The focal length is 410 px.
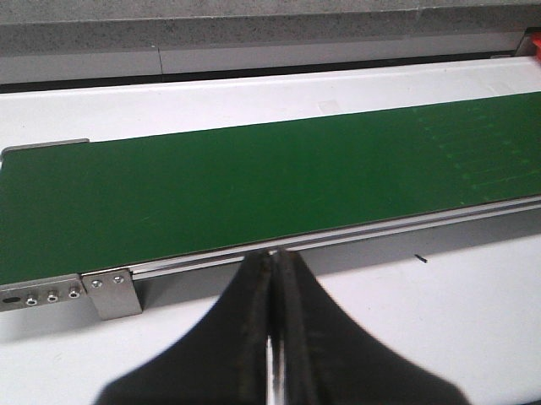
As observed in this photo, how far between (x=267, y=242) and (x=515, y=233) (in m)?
0.283

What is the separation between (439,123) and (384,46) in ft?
0.774

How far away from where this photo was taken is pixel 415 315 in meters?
0.372

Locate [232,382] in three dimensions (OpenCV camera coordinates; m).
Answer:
(-0.006, 0.029, 0.060)

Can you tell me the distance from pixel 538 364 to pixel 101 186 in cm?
40.2

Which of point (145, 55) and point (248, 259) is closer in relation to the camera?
point (248, 259)

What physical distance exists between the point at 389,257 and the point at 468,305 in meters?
0.080

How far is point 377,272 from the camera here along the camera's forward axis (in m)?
0.402

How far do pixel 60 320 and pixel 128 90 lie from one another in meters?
0.336

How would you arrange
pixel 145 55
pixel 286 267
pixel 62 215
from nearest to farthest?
pixel 286 267 < pixel 62 215 < pixel 145 55

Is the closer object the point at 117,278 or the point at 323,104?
the point at 117,278

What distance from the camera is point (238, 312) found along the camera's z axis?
84 mm

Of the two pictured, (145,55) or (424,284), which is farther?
(145,55)

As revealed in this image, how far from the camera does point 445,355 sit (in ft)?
1.144

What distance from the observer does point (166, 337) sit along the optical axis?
0.347 meters

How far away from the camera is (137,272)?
31.9cm

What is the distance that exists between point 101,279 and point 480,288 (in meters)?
0.336

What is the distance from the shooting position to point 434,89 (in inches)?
24.79

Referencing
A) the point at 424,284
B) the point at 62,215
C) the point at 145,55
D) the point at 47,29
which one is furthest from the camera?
the point at 145,55

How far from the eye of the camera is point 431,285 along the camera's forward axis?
394 mm

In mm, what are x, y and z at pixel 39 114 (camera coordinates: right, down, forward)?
(-296, -89, 534)

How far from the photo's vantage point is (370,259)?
41.2cm

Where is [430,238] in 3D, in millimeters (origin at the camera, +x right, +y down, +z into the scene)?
(166, 57, 434)
